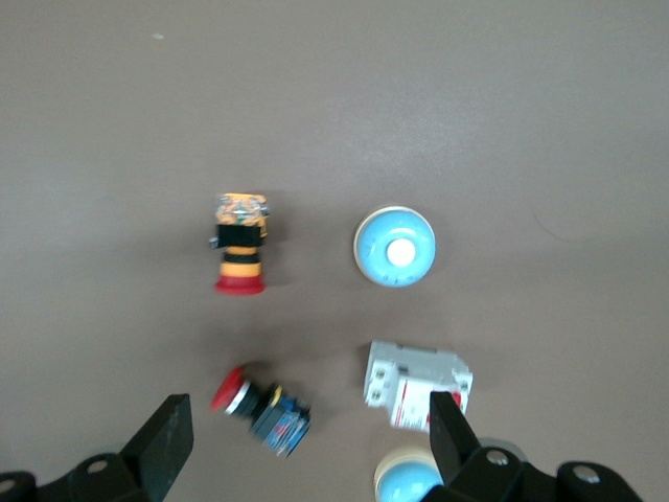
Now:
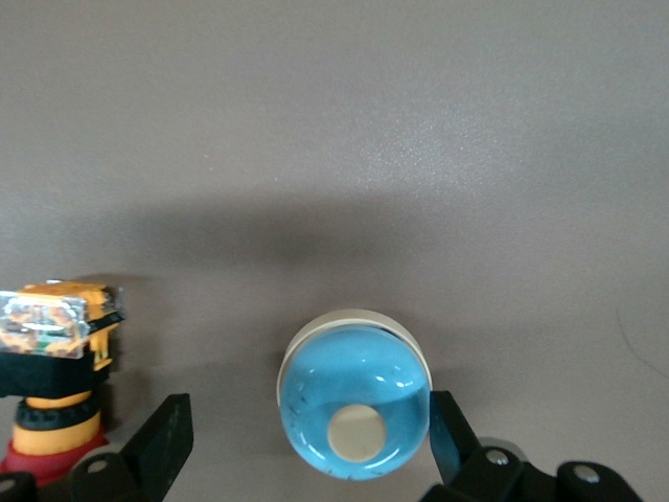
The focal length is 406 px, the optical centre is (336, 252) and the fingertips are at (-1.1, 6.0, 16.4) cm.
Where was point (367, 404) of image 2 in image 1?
[405, 238]
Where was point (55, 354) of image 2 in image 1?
[246, 224]
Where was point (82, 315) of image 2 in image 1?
[259, 205]
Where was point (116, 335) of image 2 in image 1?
[264, 223]
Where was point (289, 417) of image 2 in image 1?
[365, 252]
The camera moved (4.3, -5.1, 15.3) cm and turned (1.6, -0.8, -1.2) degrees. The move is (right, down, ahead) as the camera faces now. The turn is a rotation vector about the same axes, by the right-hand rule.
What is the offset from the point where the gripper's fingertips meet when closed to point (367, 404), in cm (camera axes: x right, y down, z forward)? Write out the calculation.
Match in image 1: (405, 238)
Lens distortion: small
With the camera's turn undone = (405, 238) rotated by (-1.6, 0.8, 1.2) degrees = (411, 251)
Parallax in y = 251 − 404 = -153 px
Pixels from centre = 251 − 252 = -1 px
Depth = (focal length × move down − pixels from centre × move ahead) ÷ parallax = (406 × (-5.1) − (-1) × 15.3) ÷ (-153) = (-2070.6 − (-15.3)) ÷ (-153) = -2055.3 ÷ (-153) = 13.4 cm
Right of the camera = (x − centre x) × depth ÷ focal length = (367 − 336) × 13.4 ÷ 406 = 1.0 cm
Down from the camera = (y − centre y) × depth ÷ focal length = (404 − 252) × 13.4 ÷ 406 = 5.0 cm
From the fingertips = (right, down, depth) − fingertips = (1.0, 5.0, 13.4) − (-1.1, 6.0, 16.4) = (2.1, -1.0, -3.0) cm
Between the fingers? maybe
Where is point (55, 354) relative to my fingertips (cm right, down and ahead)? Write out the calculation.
Match in image 1: (246, 224)
Lens distortion: small
With the camera's turn undone = (246, 224) rotated by (-1.6, 0.8, 1.2) degrees = (253, 234)
Parallax in x = 253 − 55 = 198 px
Pixels from centre = 253 − 336 = -83 px
Depth = (focal length × move right − pixels from centre × move ahead) ÷ parallax = (406 × 4.3 − (-83) × 15.3) ÷ 198 = (1745.8 − (-1269.9)) ÷ 198 = 3015.7 ÷ 198 = 15.2 cm
Right of the camera = (x − centre x) × depth ÷ focal length = (55 − 336) × 15.2 ÷ 406 = -10.5 cm
Down from the camera = (y − centre y) × depth ÷ focal length = (354 − 252) × 15.2 ÷ 406 = 3.8 cm
From the fingertips = (right, down, depth) − fingertips = (-10.5, 3.8, 15.2) − (-1.1, 6.0, 16.4) = (-9.4, -2.2, -1.2) cm
Between the fingers? no
